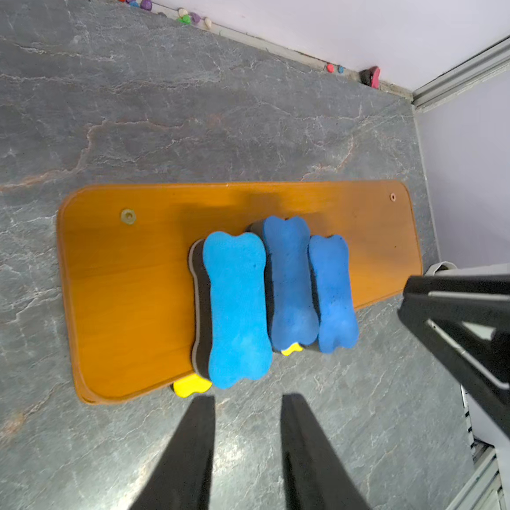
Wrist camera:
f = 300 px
The gripper needs to line up with the blue eraser at (328, 250); what side-to-side move does that take? I need it in centimetres.
5.5 right
Tell me the along-axis distance from the gripper's tips to the blue eraser at (328, 250). I need it in centimetres.
10.5
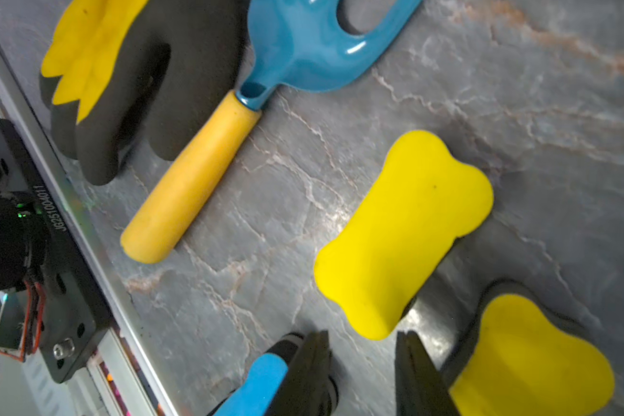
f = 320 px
The gripper needs to line up with the yellow eraser at (427, 202); what side-to-side move does that take? I need it in centimetres.
2.2 right
Tell me the along-axis distance from the gripper's tips to the yellow eraser at (427, 202). I need it in centimetres.
2.8
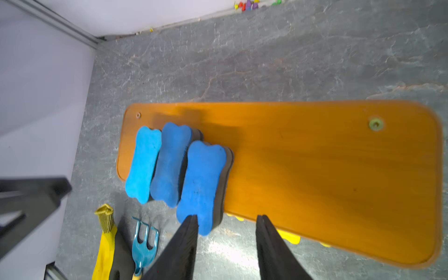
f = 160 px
The gripper needs to line up with the blue eraser at (148, 139); what side-to-side move does that take? I need it in centimetres.
7.7 left
Tell me the along-axis distance from the gripper's tips to the blue eraser at (148, 139). I need it in centimetres.
7.5
